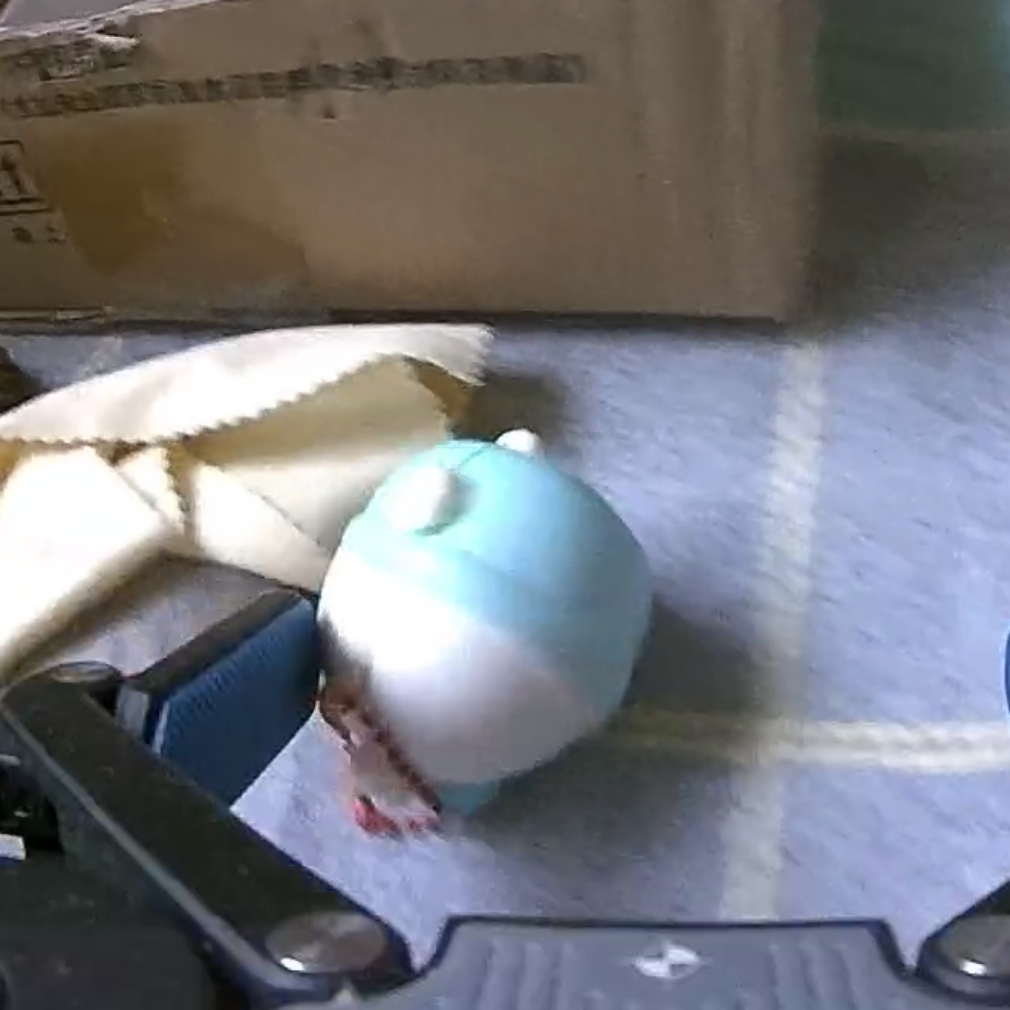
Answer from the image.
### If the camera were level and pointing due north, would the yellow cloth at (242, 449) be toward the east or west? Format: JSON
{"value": "west"}

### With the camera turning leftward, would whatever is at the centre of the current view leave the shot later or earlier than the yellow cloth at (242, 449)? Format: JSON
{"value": "earlier"}

